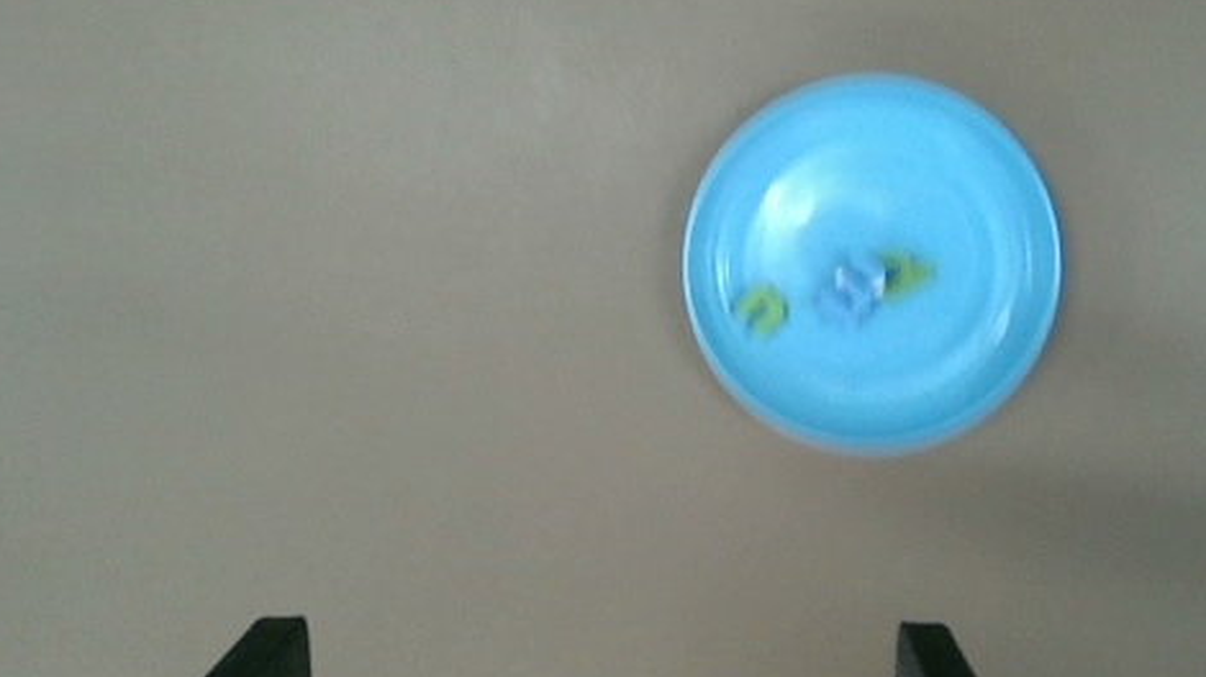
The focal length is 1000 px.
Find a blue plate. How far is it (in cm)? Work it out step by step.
Pixel: (871, 234)
Edges: (683, 264), (1061, 264)
Size in the image = 1061 − 683 = 378 px
True size ≈ 20.1 cm
Distance = focal length × true size / size in the image = 1000 × 20.1 / 378 = 53.2 cm
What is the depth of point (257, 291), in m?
0.621
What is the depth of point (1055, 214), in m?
0.540
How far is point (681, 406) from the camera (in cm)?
58.5
